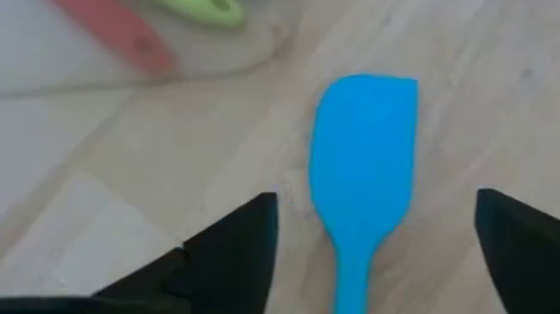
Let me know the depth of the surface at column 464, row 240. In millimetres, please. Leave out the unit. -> 137
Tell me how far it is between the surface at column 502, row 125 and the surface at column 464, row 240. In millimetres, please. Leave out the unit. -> 44
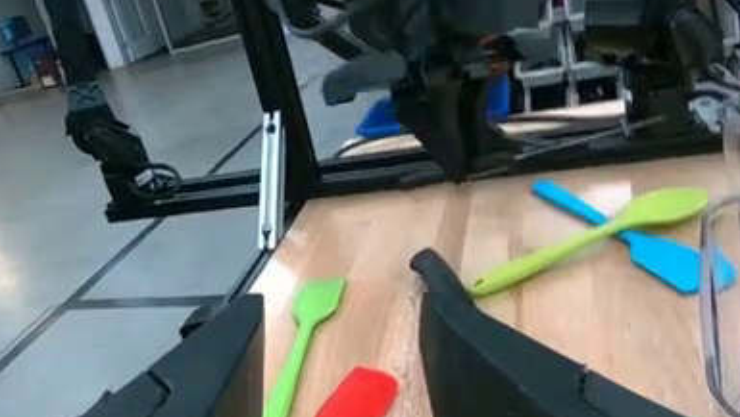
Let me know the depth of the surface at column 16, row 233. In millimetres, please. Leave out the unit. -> 3304
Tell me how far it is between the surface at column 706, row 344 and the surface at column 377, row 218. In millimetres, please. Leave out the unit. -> 315
